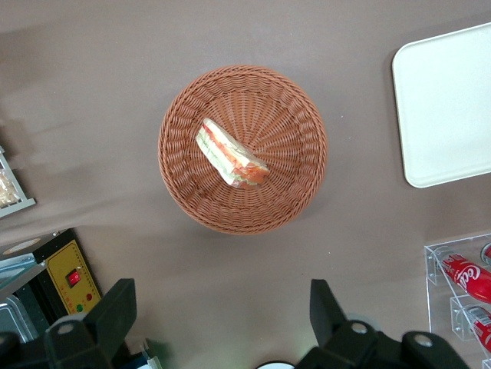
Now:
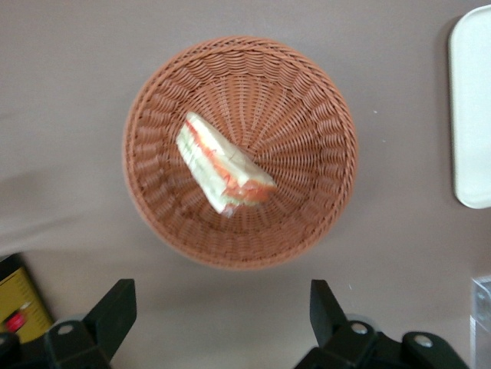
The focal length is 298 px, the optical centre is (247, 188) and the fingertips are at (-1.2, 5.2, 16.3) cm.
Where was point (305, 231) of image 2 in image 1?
[291, 204]
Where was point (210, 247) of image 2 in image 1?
[221, 218]
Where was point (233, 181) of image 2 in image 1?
[238, 164]
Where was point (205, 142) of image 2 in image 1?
[218, 139]
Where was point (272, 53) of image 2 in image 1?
[265, 76]
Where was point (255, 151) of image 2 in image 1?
[254, 146]
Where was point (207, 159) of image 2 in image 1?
[220, 150]
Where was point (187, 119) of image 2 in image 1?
[204, 123]
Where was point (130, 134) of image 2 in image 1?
[163, 134]
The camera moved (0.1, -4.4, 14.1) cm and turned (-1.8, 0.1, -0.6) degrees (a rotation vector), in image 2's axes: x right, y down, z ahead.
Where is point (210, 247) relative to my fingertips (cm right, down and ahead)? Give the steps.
In image 1: (221, 218)
Lens distortion: small
With the camera's turn undone = (221, 218) rotated by (1.8, -0.1, 0.6) degrees = (220, 208)
Parallax in y = 208 − 247 = -39 px
Pixels from centre = 208 − 188 = 20 px
Depth = (focal length × move down − pixels from centre × move ahead) / parallax = (298 × (-4.4) − 20 × 14.1) / (-39) = (-1311.2 − 282) / (-39) = -1593.2 / (-39) = 40.9 cm
Right of the camera = (x − centre x) × depth / focal length = (210 − 247) × 40.9 / 298 = -5.1 cm
Down from the camera = (y − centre y) × depth / focal length = (247 − 188) × 40.9 / 298 = 8.1 cm
From the fingertips = (right, down, depth) − fingertips = (-5.1, 8.1, 40.9) − (-1.2, 5.2, 16.3) = (-3.9, 2.9, 24.6) cm
If I closed now, would that point be between the fingertips? no
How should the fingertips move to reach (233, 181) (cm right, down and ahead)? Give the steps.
In image 1: (238, 164)
Lens distortion: small
With the camera's turn undone = (238, 164) rotated by (1.8, -0.1, 0.6) degrees = (238, 154)
Parallax in y = 154 − 181 = -27 px
Pixels from centre = 154 − 188 = -34 px
Depth = (focal length × move down − pixels from centre × move ahead) / parallax = (298 × (-4.4) − (-34) × 14.1) / (-27) = (-1311.2 − (-479.4)) / (-27) = -831.8 / (-27) = 30.8 cm
Right of the camera = (x − centre x) × depth / focal length = (233 − 247) × 30.8 / 298 = -1.4 cm
Down from the camera = (y − centre y) × depth / focal length = (181 − 188) × 30.8 / 298 = -0.7 cm
From the fingertips = (right, down, depth) − fingertips = (-1.4, -0.7, 30.8) − (-1.2, 5.2, 16.3) = (-0.2, -5.9, 14.5) cm
If I closed now, would that point be between the fingertips? no
